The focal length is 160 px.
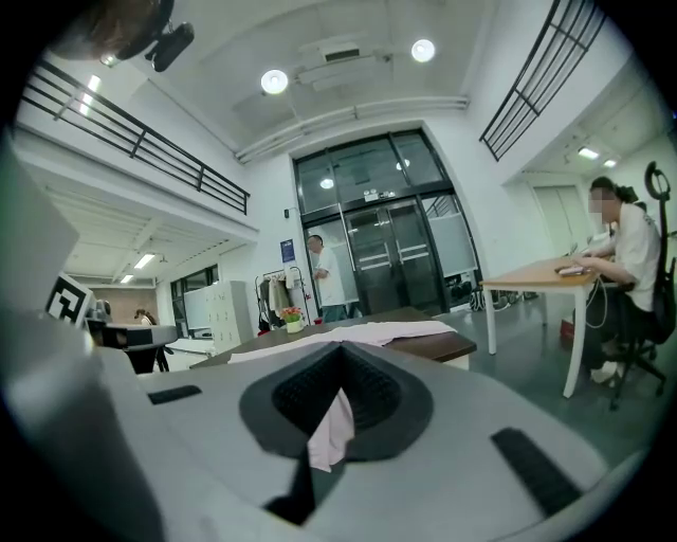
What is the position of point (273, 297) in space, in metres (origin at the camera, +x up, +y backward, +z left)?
(-0.572, -2.622, 1.166)

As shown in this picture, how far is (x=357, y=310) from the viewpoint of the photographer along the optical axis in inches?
122.94

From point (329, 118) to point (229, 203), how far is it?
118.29 inches

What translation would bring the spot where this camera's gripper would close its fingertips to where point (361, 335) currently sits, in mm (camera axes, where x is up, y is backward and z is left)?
(-287, -629, -107)

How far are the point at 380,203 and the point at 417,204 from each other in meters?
0.780

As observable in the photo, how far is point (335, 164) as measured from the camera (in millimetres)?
3552

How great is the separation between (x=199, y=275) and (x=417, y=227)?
632.2cm

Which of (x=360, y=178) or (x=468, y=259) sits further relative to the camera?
(x=360, y=178)

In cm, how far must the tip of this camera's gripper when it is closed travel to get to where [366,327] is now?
81.4

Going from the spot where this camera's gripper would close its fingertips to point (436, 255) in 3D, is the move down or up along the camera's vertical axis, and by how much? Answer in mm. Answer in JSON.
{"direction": "up", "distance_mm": 237}

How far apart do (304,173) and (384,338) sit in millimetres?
4248

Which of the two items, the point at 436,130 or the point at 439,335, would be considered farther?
the point at 436,130

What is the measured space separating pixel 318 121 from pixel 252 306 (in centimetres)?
456.0

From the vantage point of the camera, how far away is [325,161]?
11.877 feet

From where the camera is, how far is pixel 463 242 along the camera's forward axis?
9.270 feet

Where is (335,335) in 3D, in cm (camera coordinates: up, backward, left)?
(-38.2, -82.9, 2.6)

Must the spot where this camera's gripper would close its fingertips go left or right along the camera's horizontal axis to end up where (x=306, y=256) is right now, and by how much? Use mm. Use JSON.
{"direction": "left", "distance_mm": 718}

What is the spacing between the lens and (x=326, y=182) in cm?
355.5

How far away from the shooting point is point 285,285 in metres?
2.868

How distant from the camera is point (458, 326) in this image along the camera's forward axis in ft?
6.680

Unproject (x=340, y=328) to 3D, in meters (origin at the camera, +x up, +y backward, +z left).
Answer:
(-0.386, -0.929, 0.003)

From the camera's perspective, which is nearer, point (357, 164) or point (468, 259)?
point (468, 259)

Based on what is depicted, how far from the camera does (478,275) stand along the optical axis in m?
2.719

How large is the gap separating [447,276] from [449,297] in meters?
0.427

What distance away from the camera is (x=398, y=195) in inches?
120.08
